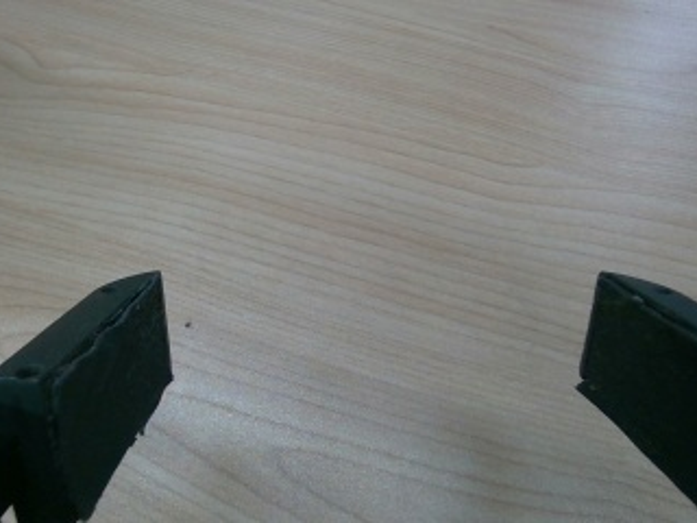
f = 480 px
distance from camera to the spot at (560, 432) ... 0.124m
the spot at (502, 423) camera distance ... 0.125m
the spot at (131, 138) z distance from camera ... 0.185m
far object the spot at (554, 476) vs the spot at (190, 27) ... the spot at (190, 27)
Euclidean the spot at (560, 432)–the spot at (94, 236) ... 0.153m
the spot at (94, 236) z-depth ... 0.156m
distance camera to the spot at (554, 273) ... 0.153m
